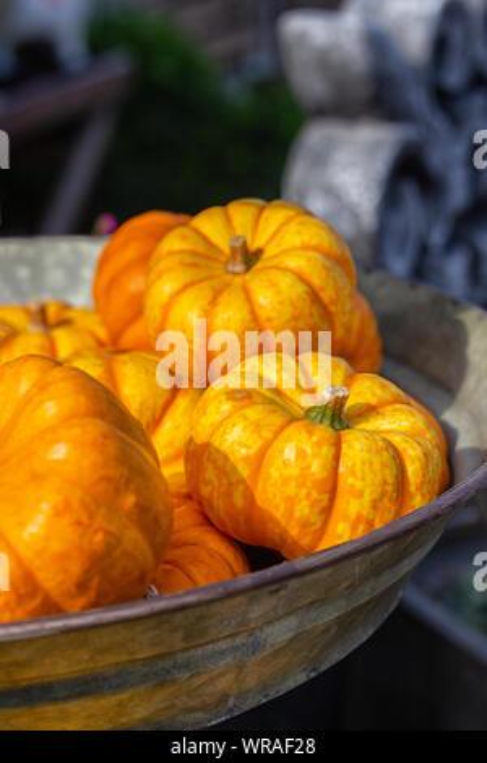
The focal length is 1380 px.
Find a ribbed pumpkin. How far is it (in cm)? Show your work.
Pixel: (310, 455)
Edges: (187, 458), (443, 455)
Span in pixels = √((443 − 187)² + (458 − 455)²) = 256 px
Physical span ≈ 9.2 cm
Depth = focal length × physical span ÷ span in pixels = 1380 × 9.2 ÷ 256 = 49.6 cm
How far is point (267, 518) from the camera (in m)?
0.490
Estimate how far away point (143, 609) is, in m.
0.413
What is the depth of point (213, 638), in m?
0.441
